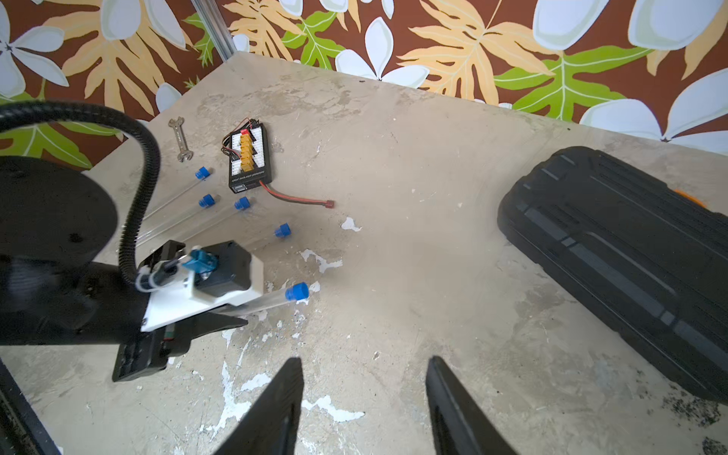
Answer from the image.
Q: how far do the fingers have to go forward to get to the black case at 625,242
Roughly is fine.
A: 15 cm forward.
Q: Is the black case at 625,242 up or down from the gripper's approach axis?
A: You'd move down.
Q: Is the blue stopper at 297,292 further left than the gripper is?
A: yep
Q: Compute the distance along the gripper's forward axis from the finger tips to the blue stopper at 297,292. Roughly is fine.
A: 14 cm or so.
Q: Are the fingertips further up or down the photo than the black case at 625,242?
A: In the photo, the fingertips appear further down.
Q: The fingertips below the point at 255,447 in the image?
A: Nope.
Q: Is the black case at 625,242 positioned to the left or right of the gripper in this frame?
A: My answer: right.
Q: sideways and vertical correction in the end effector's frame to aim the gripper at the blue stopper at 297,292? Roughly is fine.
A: Go 7 cm left and 8 cm down.
